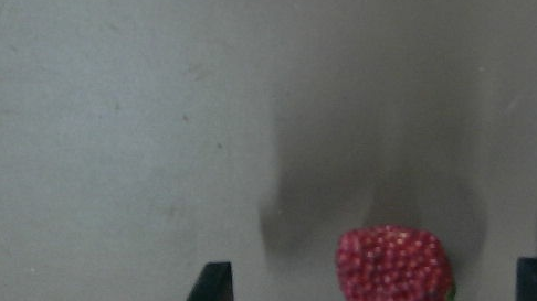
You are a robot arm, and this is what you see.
**Please say distance from gripper finger tip until the strawberry at <393, 269>. Report lengths in centimetres.**
2.6cm

